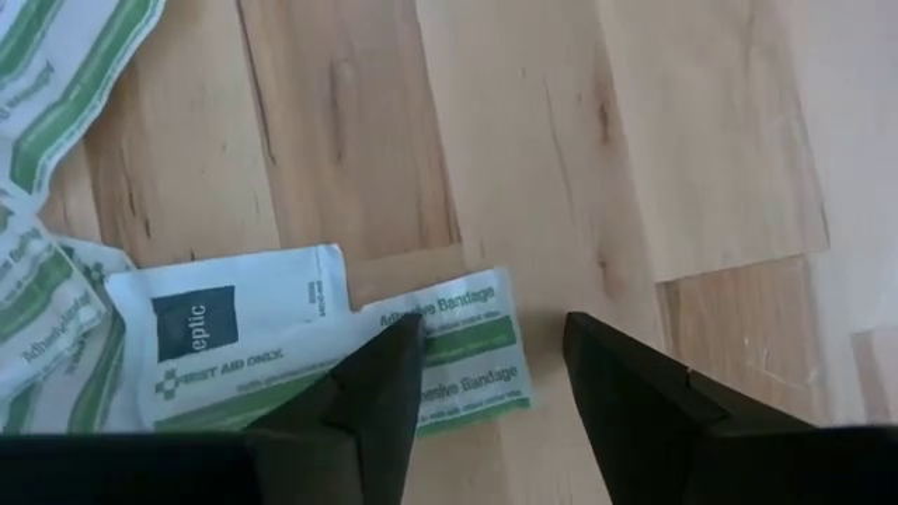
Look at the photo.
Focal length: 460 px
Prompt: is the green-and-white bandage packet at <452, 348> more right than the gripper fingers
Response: no

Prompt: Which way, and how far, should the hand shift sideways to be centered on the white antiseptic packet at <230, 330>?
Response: 6.0 cm left

